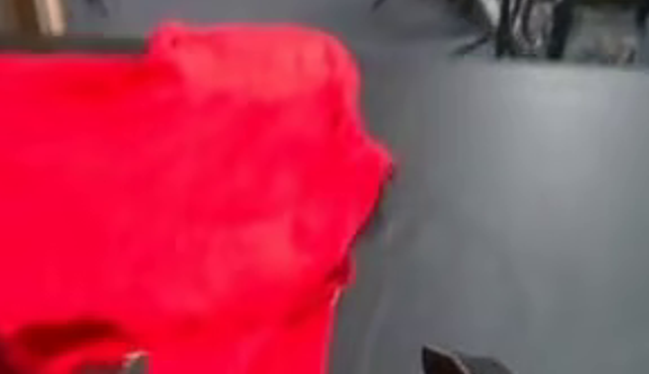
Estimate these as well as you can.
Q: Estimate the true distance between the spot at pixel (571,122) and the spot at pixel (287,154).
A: 0.181 m
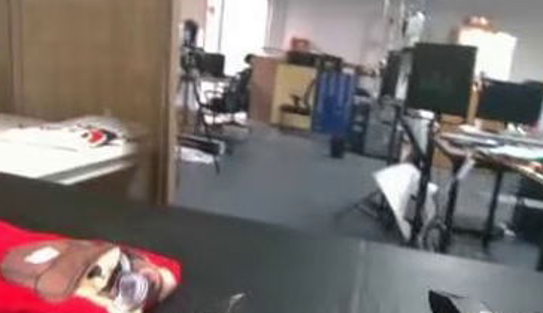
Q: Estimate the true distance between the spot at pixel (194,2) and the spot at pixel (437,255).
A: 6.429 m
